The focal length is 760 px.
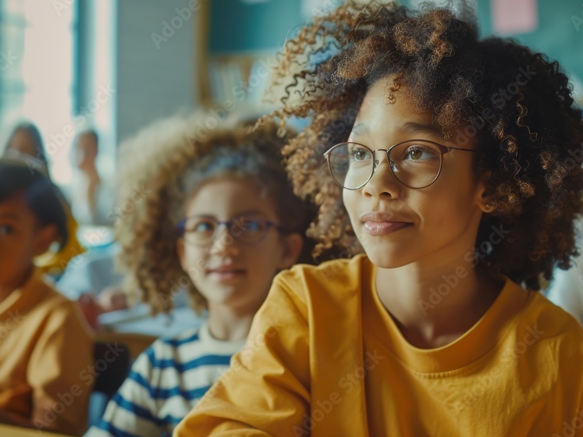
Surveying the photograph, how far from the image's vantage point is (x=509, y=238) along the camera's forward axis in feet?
3.70

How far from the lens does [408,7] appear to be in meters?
1.12

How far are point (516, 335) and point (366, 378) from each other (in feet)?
0.69

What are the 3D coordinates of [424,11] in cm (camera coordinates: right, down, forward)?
(19, -29, 107)

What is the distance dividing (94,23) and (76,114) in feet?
2.28

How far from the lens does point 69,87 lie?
5.34 meters

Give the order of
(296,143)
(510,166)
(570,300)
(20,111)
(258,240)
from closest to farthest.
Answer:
1. (510,166)
2. (296,143)
3. (258,240)
4. (570,300)
5. (20,111)

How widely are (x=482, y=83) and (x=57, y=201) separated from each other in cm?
132

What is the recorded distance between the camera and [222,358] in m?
1.48

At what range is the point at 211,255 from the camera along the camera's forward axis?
152 centimetres

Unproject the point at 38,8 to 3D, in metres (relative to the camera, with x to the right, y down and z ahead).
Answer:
(-1.72, -1.42, 5.12)

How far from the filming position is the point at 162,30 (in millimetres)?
5903

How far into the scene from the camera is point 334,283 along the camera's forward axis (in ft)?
3.62

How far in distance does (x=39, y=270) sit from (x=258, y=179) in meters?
0.73

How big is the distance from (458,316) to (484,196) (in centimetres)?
17

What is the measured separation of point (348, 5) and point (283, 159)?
1.19ft

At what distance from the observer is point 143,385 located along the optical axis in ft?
4.93

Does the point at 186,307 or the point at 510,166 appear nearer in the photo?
the point at 510,166

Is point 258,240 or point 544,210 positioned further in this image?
point 258,240

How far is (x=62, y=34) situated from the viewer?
17.4 ft

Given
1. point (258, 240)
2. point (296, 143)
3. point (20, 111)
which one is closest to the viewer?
point (296, 143)

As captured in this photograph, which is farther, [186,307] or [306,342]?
[186,307]

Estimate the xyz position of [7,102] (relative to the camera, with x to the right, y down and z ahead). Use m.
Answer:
(-1.87, -0.76, 4.97)
